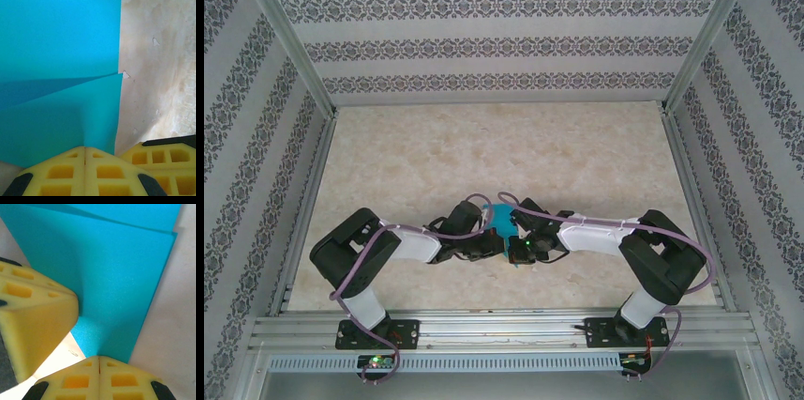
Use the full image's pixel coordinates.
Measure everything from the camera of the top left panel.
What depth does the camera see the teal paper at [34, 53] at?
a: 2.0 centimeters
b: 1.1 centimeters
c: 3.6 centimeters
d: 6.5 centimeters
d
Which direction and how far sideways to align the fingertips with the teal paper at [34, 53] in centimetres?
left 1.9 centimeters
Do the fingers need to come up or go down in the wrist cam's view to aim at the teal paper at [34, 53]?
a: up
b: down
a
